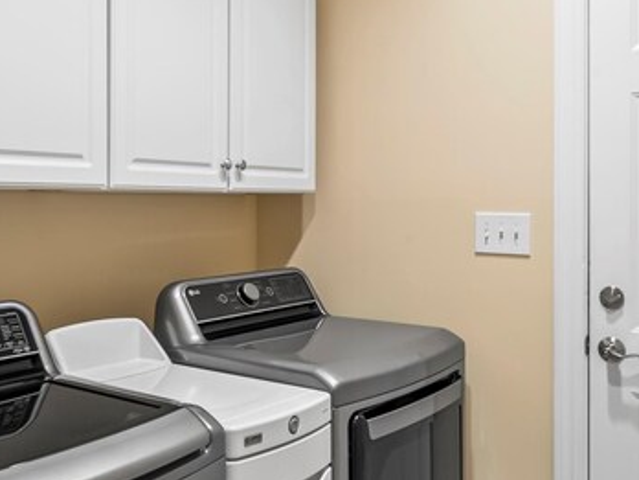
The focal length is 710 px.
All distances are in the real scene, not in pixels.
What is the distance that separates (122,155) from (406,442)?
3.33ft

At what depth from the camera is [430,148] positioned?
229cm

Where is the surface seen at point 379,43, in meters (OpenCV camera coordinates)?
(0.20, -0.66, 2.38)

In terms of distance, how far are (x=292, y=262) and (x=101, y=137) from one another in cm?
109

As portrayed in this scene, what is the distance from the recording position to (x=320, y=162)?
2532 millimetres

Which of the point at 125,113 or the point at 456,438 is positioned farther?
the point at 456,438

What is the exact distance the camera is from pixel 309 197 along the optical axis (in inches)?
101

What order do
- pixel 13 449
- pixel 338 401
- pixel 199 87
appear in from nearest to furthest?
pixel 13 449
pixel 338 401
pixel 199 87

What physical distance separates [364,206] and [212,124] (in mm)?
666

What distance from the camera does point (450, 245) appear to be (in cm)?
227

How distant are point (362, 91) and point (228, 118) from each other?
0.57 meters

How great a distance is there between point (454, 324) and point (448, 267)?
0.18 m

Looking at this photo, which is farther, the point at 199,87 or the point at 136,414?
the point at 199,87

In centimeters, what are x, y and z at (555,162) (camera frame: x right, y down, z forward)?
(66, -22, 205)

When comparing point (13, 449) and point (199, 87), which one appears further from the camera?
point (199, 87)

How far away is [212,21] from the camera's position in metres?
1.98

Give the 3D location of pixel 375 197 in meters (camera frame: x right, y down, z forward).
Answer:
(0.19, -0.14, 2.41)

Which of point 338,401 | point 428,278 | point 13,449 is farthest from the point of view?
point 428,278

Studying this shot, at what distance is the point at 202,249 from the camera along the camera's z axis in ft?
8.13

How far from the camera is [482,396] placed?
223 cm

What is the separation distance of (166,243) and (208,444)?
1.11 meters

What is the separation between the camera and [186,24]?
6.25 ft

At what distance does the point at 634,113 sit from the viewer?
195cm
